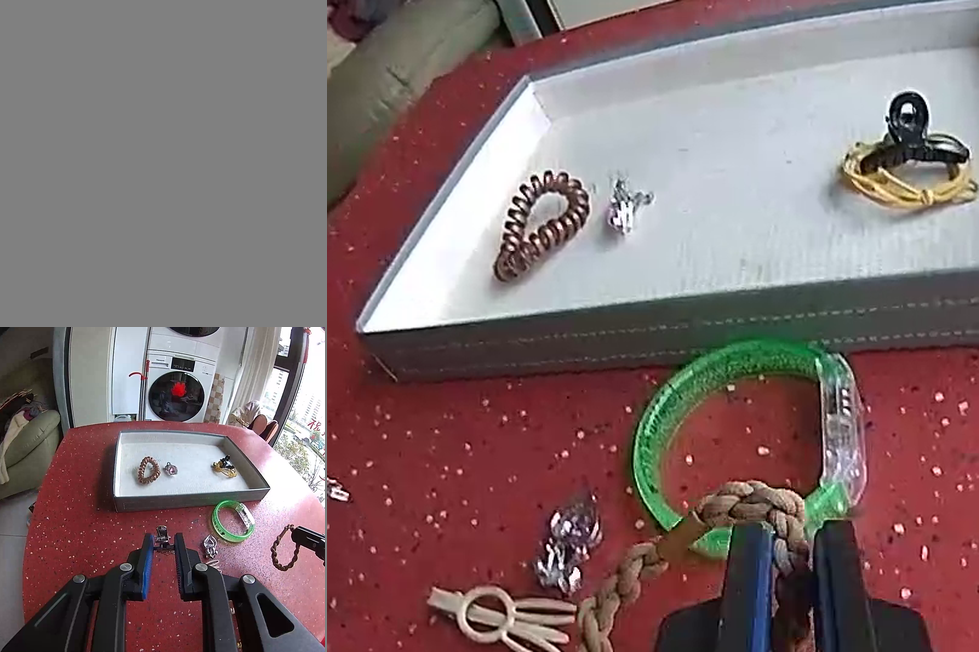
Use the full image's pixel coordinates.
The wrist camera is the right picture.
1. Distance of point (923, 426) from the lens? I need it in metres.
0.213 metres
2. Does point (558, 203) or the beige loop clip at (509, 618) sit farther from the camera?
point (558, 203)
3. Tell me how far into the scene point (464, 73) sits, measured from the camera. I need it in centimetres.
61.3 centimetres
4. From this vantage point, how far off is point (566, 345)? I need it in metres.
0.275 metres
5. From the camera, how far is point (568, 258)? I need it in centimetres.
33.7 centimetres
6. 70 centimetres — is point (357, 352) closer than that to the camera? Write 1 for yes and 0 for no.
1
